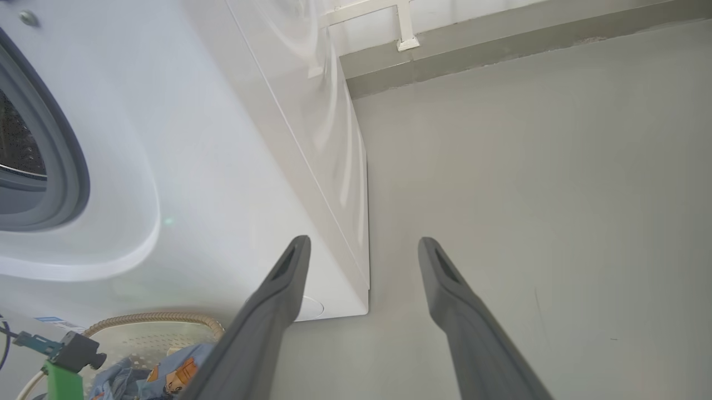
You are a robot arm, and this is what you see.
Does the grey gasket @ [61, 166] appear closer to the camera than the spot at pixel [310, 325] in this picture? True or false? True.
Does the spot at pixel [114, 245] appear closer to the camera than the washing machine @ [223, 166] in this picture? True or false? False.
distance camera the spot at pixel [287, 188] 20.6 cm.
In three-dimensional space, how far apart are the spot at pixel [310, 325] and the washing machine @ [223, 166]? 32.2 cm.
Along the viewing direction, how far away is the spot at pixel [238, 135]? 17.1 cm.
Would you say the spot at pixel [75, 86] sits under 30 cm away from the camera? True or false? True.
